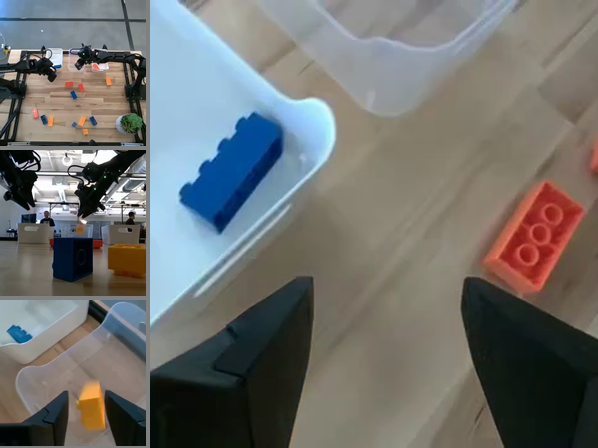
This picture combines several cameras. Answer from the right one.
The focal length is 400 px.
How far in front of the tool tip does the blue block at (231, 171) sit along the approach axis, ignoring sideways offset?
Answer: 0.114 metres.
